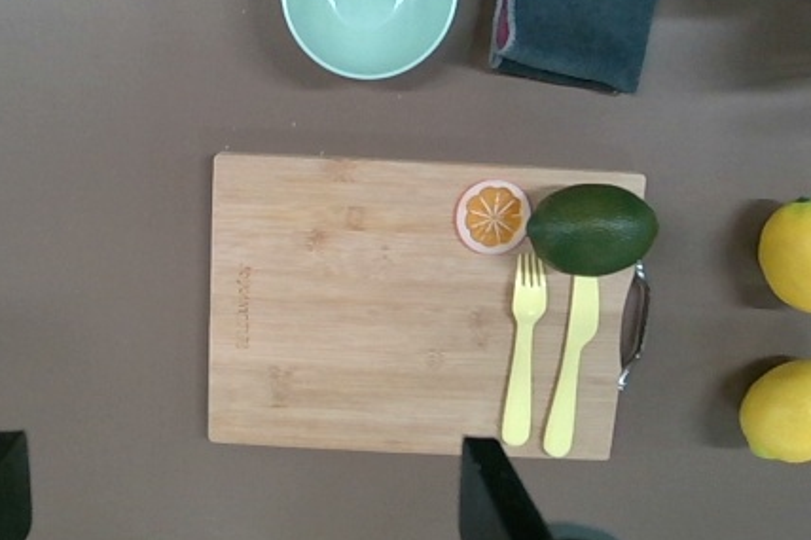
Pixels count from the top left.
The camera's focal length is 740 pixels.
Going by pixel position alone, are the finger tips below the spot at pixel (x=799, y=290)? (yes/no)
Yes.
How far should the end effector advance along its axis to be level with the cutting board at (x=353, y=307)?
Approximately 15.9 in.
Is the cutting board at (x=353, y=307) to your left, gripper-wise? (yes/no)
No.
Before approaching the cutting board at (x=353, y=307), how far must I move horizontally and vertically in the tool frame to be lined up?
Right 2.2 in, then down 3.2 in.
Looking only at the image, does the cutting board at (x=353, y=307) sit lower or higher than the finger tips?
Higher.
